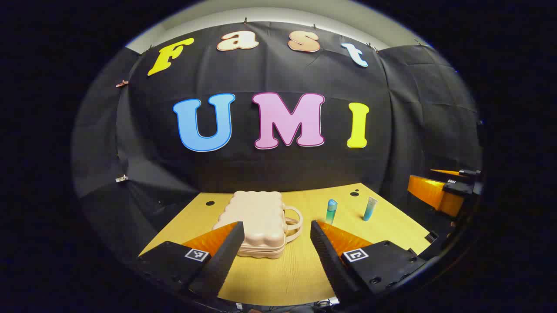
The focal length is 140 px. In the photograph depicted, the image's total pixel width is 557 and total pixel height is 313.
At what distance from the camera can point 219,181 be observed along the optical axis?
0.75 metres

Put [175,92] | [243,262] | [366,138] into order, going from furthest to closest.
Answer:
[366,138], [175,92], [243,262]

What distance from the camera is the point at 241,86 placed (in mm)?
571

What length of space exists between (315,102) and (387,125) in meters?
0.62

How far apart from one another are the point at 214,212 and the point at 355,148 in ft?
2.95

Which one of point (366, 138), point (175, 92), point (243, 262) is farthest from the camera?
point (366, 138)

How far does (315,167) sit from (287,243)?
49.6 centimetres

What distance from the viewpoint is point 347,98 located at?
0.66 meters

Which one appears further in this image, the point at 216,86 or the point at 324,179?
the point at 324,179

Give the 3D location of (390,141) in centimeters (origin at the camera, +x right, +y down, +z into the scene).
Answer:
(85.3, -15.5, 78.8)

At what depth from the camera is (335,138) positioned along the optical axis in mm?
726

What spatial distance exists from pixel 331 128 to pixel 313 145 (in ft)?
0.50

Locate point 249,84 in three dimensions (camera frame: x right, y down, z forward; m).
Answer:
(-0.138, -0.415, 0.573)

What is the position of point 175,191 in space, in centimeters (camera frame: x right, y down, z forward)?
(-66.8, 23.8, 71.1)

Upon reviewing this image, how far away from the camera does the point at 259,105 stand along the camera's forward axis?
62.0 centimetres

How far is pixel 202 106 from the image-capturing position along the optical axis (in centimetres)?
57.3

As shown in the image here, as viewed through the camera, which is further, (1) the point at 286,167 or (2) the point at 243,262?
(1) the point at 286,167

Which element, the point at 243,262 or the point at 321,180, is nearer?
the point at 243,262

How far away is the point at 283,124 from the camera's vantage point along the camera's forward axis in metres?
0.66

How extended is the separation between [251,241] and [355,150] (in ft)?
2.57

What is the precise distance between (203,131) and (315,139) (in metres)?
0.58

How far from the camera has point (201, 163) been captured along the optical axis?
69.6cm

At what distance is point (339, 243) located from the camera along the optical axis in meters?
0.09
